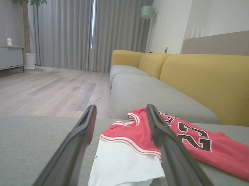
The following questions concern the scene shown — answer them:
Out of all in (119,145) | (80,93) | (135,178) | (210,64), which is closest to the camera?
(135,178)

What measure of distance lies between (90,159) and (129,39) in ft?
11.836

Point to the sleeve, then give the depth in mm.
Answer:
(122, 165), 231 mm

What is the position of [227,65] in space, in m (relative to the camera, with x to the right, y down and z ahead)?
(0.612, -0.168, 0.764)

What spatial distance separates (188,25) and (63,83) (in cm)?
203.0

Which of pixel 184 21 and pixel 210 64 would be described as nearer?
pixel 210 64

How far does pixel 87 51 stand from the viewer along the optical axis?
3428 millimetres

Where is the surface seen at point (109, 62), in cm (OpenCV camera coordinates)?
(-41.6, -84.6, 357.8)

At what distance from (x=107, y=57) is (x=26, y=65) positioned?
75.36 inches

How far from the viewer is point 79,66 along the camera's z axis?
3.509 metres

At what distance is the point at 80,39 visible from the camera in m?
3.328

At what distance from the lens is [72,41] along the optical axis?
3.325 metres

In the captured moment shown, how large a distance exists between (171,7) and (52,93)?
2369 mm

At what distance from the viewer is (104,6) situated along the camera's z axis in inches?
125.77

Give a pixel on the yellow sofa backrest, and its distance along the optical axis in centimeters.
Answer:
(214, 85), 81.6 centimeters

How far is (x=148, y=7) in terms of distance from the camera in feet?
9.382

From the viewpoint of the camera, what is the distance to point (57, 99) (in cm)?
143.7

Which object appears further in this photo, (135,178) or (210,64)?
(210,64)

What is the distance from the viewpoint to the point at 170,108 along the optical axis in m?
0.671

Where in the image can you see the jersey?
(188,144)
